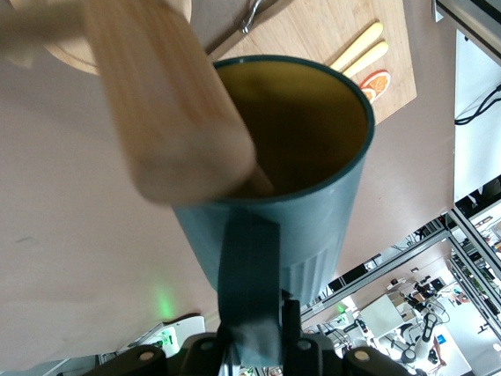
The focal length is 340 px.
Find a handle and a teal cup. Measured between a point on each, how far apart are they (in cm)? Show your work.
Handle: at (185, 137), depth ~ 9.1 cm
Teal cup: at (267, 249), depth ~ 10.2 cm
Gap in the image plane ~ 3.8 cm
Depth gap = 10.2 - 9.1 = 1.1 cm
Total distance = sqrt(gap in the image plane**2 + depth gap**2) = sqrt(3.8**2 + 1.1**2) = 4.0 cm
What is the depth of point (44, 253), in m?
0.525
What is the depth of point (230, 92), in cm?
14.9
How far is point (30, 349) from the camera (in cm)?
77.1
